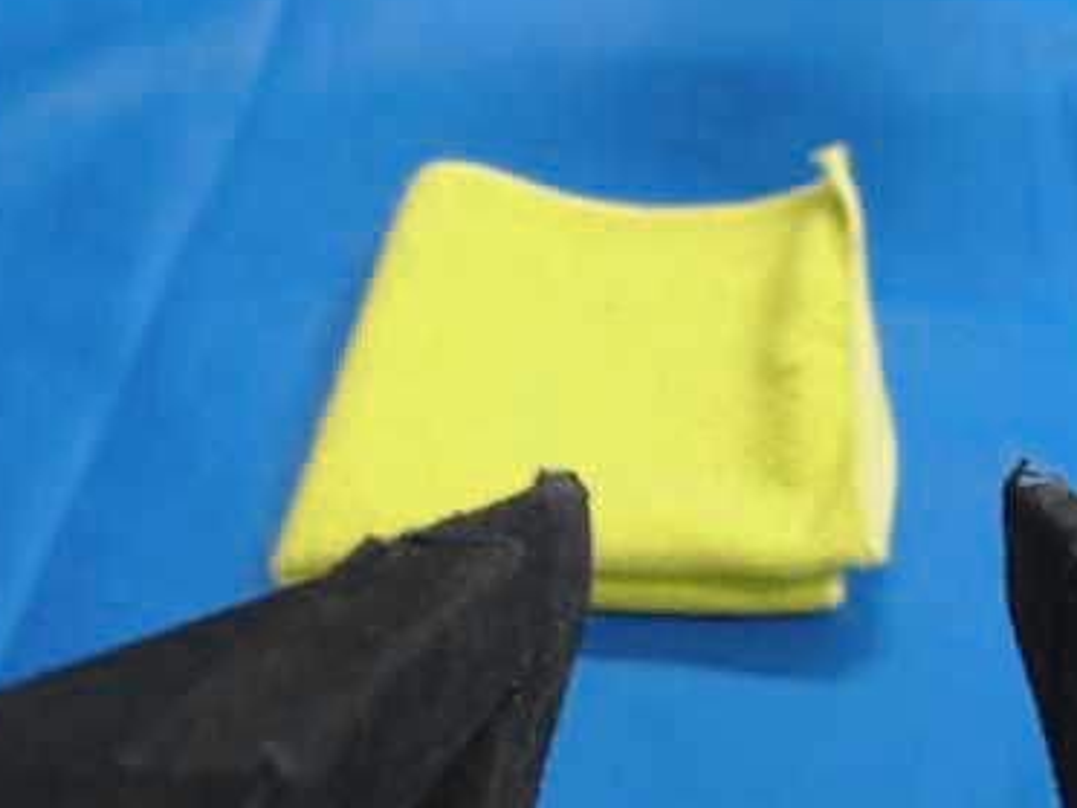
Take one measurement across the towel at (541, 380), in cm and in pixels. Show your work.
Real span: about 14.6 cm
Edge pixels: (337, 380), (881, 380)
Span in the image = 881 - 337 = 544 px
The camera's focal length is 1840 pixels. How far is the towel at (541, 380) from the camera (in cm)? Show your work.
Depth = focal length * real span / span in the image = 1840 * 14.6 / 544 = 49.4 cm
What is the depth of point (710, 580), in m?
0.451
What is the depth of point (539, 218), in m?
0.537
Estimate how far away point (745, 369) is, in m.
0.492
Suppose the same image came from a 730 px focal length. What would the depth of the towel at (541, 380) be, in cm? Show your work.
Depth = focal length * real span / span in the image = 730 * 14.6 / 544 = 19.6 cm
